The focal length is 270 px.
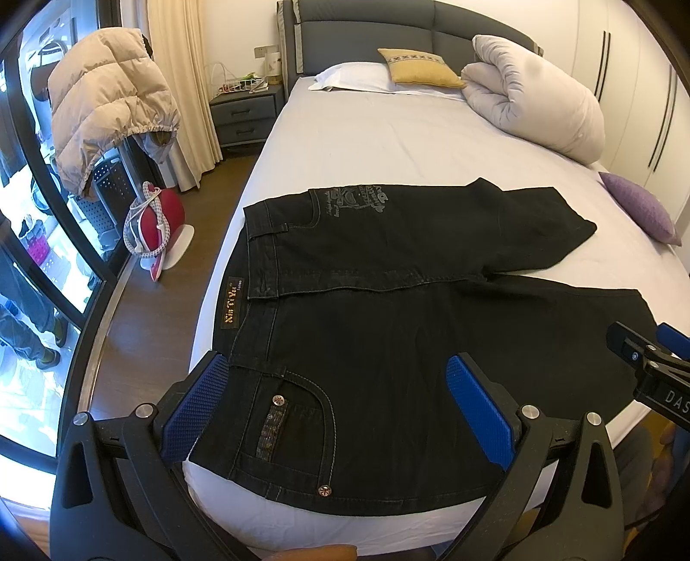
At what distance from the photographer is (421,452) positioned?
0.19 metres

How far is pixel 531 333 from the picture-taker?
241mm

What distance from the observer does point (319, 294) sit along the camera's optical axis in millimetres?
298

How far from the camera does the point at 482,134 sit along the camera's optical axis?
26.89 inches

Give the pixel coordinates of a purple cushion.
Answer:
(638,207)

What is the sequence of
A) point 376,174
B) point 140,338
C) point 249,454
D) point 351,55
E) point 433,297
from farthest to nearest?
1. point 351,55
2. point 140,338
3. point 376,174
4. point 433,297
5. point 249,454

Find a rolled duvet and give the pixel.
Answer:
[539,108]

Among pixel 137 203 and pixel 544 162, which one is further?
pixel 137 203

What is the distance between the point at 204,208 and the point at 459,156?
134.9 centimetres

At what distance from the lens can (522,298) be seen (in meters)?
0.28

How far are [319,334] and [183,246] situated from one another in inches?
47.06

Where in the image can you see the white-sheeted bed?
(380,143)

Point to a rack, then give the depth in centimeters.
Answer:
(128, 164), 80.1 centimeters

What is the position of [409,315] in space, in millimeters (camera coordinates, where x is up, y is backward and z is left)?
(-36, -275, -76)

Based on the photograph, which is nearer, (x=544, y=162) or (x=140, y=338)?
(x=544, y=162)

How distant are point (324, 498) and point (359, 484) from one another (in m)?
0.03

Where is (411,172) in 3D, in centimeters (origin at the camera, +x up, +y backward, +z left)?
(20.6, -46.4, -14.1)

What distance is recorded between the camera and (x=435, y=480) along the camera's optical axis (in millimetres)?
167

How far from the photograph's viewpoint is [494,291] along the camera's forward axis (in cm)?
28.3

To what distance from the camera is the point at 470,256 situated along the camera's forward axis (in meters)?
0.31

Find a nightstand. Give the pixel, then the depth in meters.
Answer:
[246, 112], 1.372 meters

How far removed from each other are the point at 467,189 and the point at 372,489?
1.565ft

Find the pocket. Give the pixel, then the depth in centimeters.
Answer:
[293, 423], 20.6 centimeters
